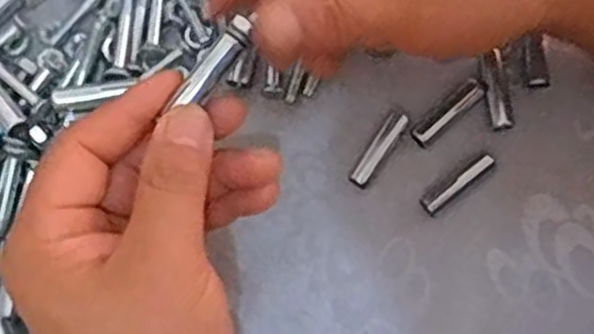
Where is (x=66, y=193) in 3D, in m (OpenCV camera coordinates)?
(-0.079, 0.009, 0.267)

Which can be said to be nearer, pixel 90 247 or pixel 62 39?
pixel 90 247

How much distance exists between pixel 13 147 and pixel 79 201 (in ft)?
0.316

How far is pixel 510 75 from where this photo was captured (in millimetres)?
357

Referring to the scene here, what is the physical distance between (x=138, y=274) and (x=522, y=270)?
184 mm

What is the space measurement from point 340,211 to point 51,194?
5.44 inches

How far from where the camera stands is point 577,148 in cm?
35.4

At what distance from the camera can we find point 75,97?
34.9 centimetres

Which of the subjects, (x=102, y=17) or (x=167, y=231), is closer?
(x=167, y=231)

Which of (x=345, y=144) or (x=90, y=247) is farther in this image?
(x=345, y=144)

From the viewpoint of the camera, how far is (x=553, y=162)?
1.161 ft

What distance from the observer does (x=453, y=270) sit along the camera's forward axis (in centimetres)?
34.6

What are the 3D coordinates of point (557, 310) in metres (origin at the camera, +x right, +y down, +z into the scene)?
(0.121, 0.066, 0.342)

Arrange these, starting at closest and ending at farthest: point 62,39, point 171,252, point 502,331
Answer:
point 171,252 → point 502,331 → point 62,39

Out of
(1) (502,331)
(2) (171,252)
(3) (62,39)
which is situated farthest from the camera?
(3) (62,39)

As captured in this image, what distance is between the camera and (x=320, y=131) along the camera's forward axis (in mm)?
362

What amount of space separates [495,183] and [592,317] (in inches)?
3.01

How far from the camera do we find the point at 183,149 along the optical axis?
0.885 feet

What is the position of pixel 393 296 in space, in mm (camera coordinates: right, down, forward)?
(45, 60, 346)

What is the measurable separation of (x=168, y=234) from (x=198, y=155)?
0.033m

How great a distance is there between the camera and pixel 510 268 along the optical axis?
34.4 cm

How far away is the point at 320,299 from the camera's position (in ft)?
1.143

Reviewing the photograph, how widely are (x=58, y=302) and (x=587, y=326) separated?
0.761 feet
